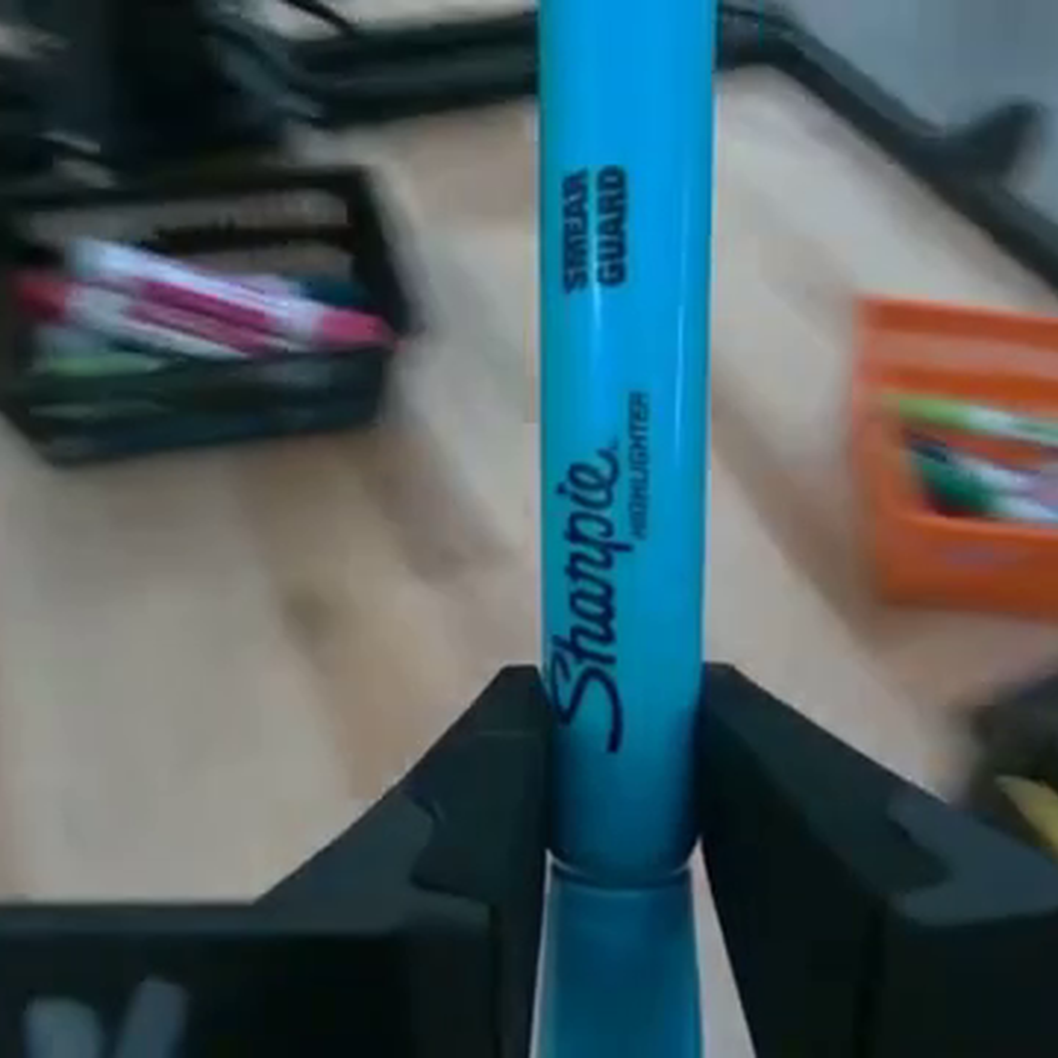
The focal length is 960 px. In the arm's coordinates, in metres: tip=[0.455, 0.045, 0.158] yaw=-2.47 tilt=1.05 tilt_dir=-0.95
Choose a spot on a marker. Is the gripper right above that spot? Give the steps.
Marker: pixel (618, 412)
Spot straight below the gripper: (620, 699)
Offset right in the image: about -0.005 m
Offset up in the image: about 0.009 m
Image right, in the arm's axes = (cos(yaw), sin(yaw)) = (cos(-2.47), sin(-2.47)) = (-0.783, -0.622)
Image up, in the arm's axes = (-sin(yaw), cos(yaw)) = (0.622, -0.783)
Move = offset right * image right + offset up * image up = -0.005 * (-0.783, -0.622) + 0.009 * (0.622, -0.783) = (0.010, -0.004) m
Target = tip + move = (0.455, 0.045) + (0.010, -0.004) = (0.465, 0.041) m
Distance to move = sqrt(0.010^2 + (-0.004)^2) = 0.011 m
Lined up (within 0.02 m)? 0.011 < 0.02, so yes
